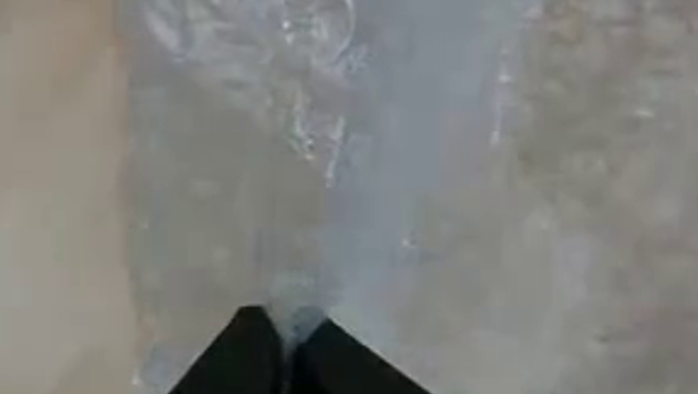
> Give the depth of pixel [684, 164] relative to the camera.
about 8.3 inches
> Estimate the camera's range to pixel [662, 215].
about 8.4 inches
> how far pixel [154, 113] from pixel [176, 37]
about 0.8 inches
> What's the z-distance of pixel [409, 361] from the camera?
about 8.1 inches
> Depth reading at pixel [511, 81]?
about 7.9 inches
